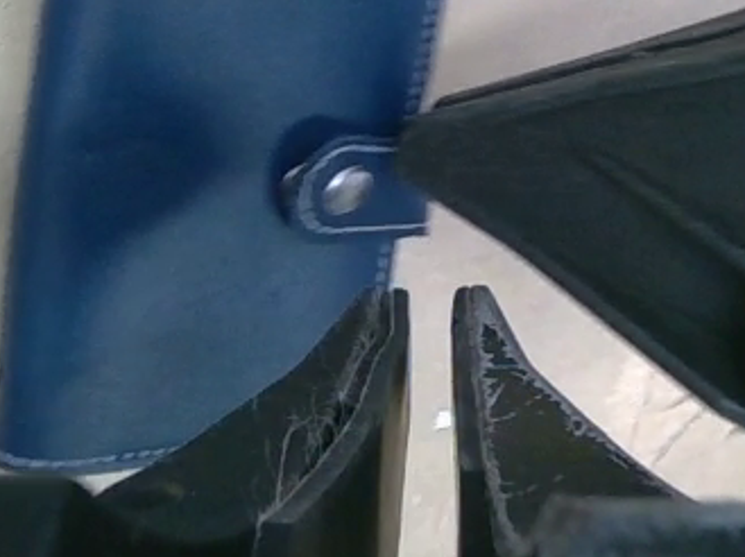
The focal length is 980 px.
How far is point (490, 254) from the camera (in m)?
0.24
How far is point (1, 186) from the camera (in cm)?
16.6
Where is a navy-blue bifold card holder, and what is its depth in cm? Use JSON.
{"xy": [216, 204], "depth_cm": 17.6}
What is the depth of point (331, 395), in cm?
9.7
